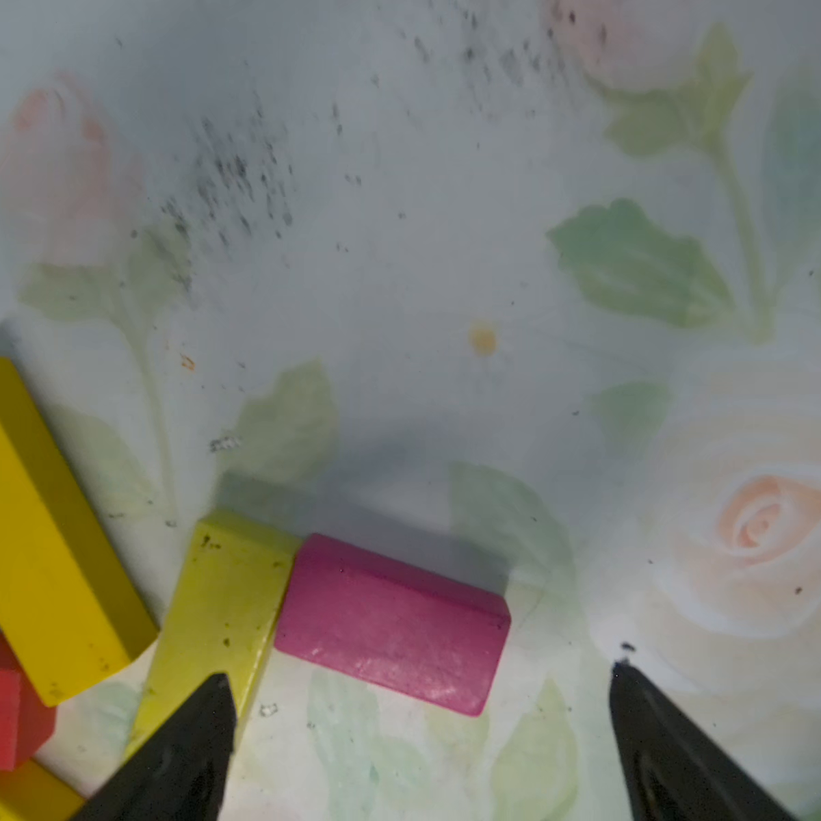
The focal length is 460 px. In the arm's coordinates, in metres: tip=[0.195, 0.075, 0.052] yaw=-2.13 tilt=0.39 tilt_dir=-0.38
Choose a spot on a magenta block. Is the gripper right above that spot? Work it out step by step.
Magenta block: pixel (379, 620)
Spot straight below the gripper: (416, 616)
Offset right in the picture ≈ -0.010 m
Offset up in the picture ≈ -0.001 m
Picture right, in the arm's axes = (cos(yaw), sin(yaw)) = (cos(-2.13), sin(-2.13)) = (-0.531, -0.848)
Picture up, in the arm's axes = (-sin(yaw), cos(yaw)) = (0.848, -0.531)
Move = offset right · picture right + offset up · picture up = -0.010 · (-0.531, -0.848) + (-0.001) · (0.848, -0.531) = (0.004, 0.009) m
New position = tip + move = (0.195, 0.075) + (0.004, 0.009) = (0.199, 0.084) m
Distance to move = √(0.004² + 0.009²) = 0.010 m
Lined up (within 0.02 m)? 0.010 < 0.02, so yes
